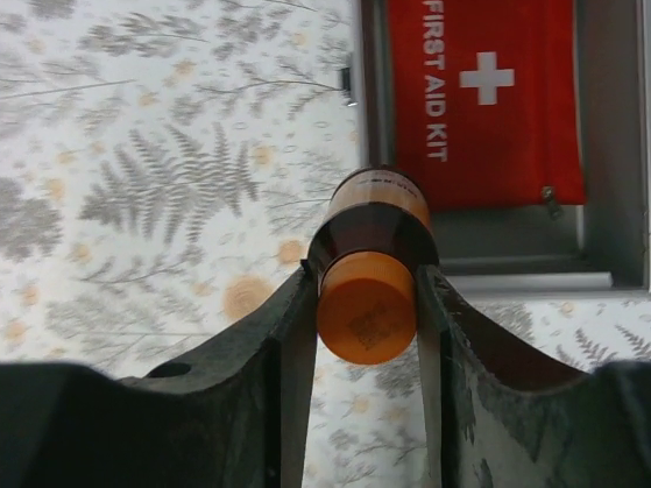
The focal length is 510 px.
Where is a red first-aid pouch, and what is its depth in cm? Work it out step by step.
Pixel: (479, 4)
Endpoints: (392, 78), (574, 70)
Span in the image = √((574 - 392)² + (78 - 70)²) = 182 px
Real span ≈ 12.7 cm
Distance = focal length × real span / span in the image = 510 × 12.7 / 182 = 35.6 cm
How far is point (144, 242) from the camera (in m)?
0.419
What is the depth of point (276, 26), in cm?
39.8
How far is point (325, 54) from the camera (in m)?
0.395
